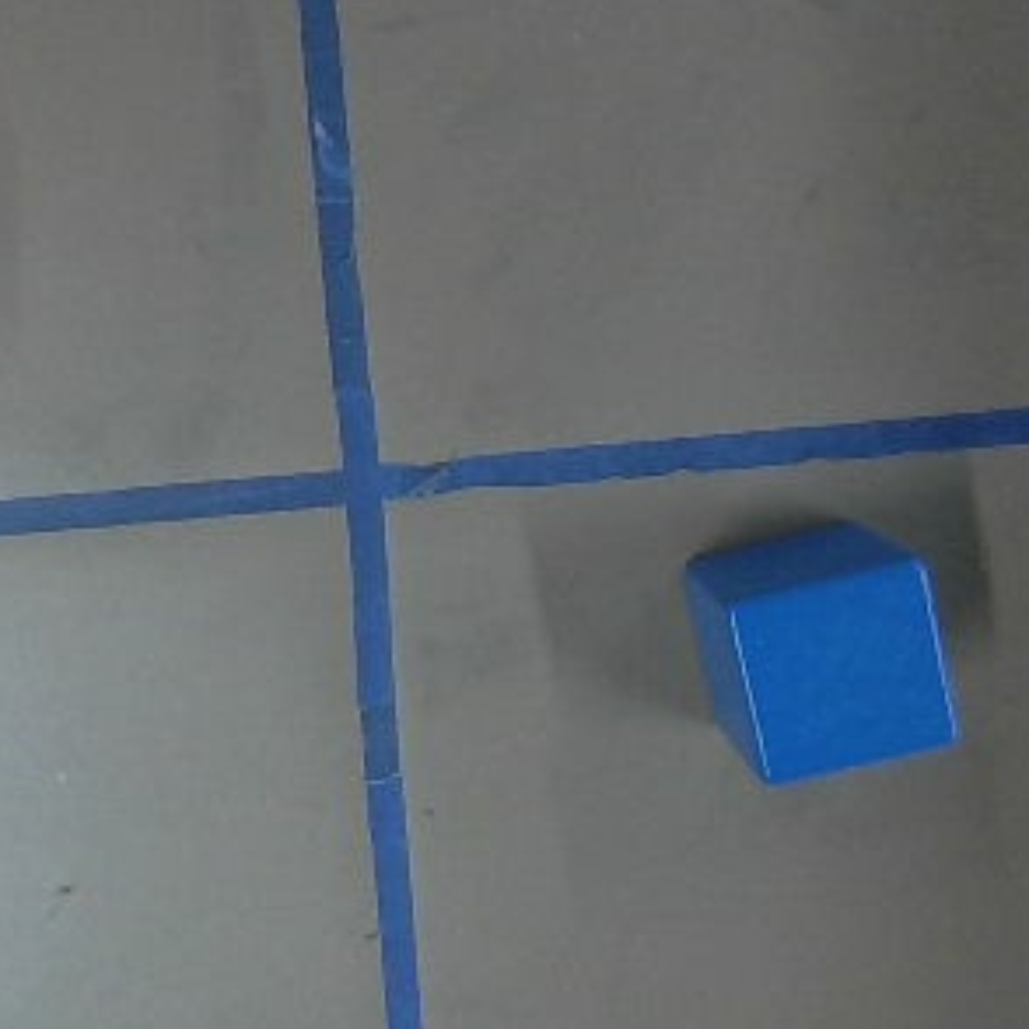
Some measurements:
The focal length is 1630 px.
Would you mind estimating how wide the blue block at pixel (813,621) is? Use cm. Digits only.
5.8
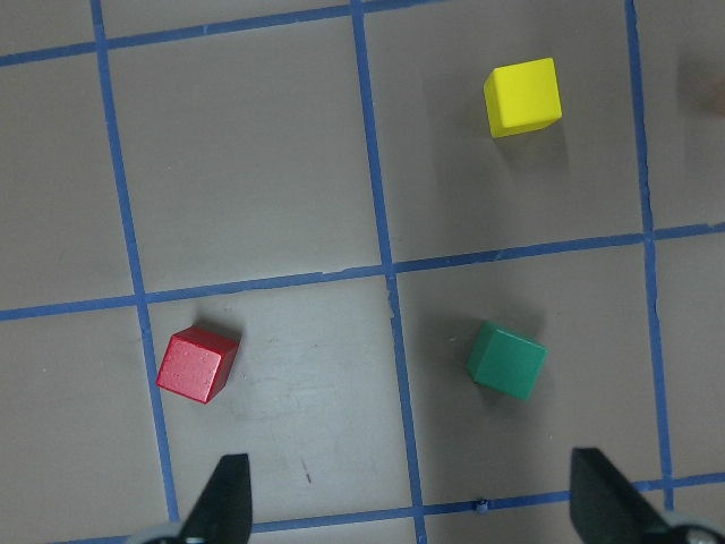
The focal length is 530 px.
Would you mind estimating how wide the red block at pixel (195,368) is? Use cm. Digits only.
5.9
